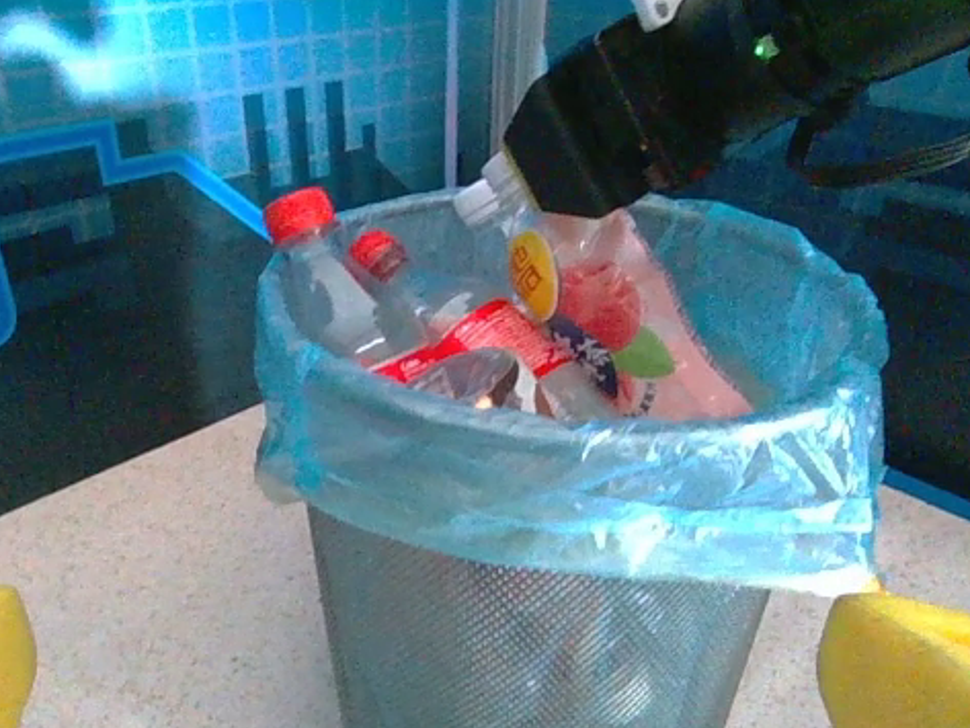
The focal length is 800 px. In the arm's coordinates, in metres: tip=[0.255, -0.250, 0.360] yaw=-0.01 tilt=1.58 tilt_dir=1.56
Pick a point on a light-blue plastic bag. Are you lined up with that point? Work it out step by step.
Light-blue plastic bag: at (759, 501)
Where the gripper would land if lowered vertically: below the picture
Gap right in the picture ≈ 0.108 m
Gap up in the picture ≈ 0.137 m
Picture right, in the arm's axes = (cos(yaw), sin(yaw)) = (cos(-0.01), sin(-0.01)) = (1.000, -0.010)
Picture up, in the arm's axes = (-sin(yaw), cos(yaw)) = (0.010, 1.000)
Move = gap right × picture right + gap up × picture up = 0.108 × (1.000, -0.010) + 0.137 × (0.010, 1.000) = (0.109, 0.136) m
New position = tip + move = (0.255, -0.250) + (0.109, 0.136) = (0.364, -0.114) m
Distance to move = √(0.109² + 0.136²) = 0.174 m
Lined up (within 0.02 m)? 0.174 ≥ 0.02, so no
